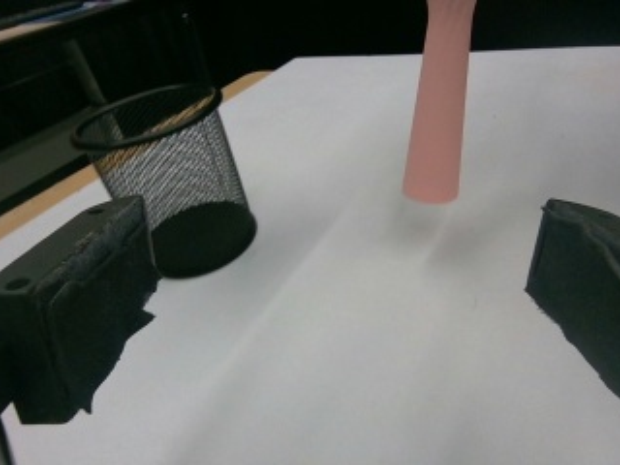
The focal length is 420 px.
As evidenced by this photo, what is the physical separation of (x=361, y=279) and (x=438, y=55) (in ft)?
0.410

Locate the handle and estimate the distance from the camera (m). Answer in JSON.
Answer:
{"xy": [438, 107], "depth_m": 0.210}

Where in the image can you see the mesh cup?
(173, 175)

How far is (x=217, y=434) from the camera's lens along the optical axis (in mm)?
183

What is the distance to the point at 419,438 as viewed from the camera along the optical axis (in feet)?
0.542

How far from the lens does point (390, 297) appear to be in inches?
9.02

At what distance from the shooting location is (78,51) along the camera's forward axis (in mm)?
1569

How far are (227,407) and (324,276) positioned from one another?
0.306 ft

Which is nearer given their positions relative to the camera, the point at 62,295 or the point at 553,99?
the point at 62,295

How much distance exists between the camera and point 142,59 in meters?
2.048

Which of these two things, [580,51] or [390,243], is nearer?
[390,243]

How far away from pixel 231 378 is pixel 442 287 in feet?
0.393

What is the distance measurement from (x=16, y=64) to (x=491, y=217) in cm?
183.9

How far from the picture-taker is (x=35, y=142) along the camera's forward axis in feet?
5.274

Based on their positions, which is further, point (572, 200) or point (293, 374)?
point (572, 200)

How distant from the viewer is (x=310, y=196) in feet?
1.080

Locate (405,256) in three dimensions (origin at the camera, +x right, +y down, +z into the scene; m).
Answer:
(0.058, 0.015, 0.253)

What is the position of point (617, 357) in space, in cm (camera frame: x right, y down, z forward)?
(5.4, 2.2, 7.3)

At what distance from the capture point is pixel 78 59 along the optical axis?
156.1cm
